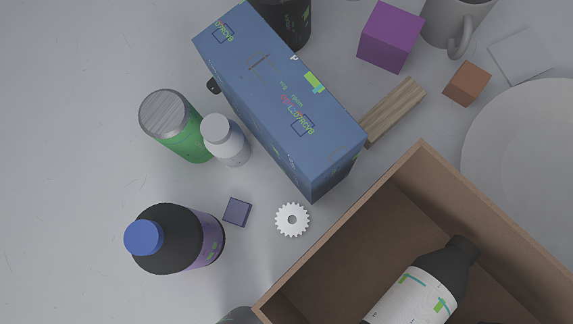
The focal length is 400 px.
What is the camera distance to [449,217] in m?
0.43

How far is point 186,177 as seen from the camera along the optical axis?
52.3 centimetres

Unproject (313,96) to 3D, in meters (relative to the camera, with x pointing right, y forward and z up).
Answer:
(0.022, 0.328, 0.054)

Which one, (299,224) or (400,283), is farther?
(299,224)

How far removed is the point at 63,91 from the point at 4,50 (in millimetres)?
115

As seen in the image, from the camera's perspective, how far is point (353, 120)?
0.32 m

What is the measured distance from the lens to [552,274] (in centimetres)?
33.1

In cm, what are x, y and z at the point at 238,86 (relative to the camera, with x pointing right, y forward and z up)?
(-3.9, 33.4, 6.2)

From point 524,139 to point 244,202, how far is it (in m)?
0.35

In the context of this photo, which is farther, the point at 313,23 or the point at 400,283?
the point at 313,23

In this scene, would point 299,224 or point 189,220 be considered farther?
point 299,224

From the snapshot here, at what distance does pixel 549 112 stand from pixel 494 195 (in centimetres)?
12.9

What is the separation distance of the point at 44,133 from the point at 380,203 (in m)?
0.46

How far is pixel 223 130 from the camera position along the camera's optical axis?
40.5 cm

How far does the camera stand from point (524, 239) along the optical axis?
1.058ft

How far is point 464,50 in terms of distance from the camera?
464 mm

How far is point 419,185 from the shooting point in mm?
428

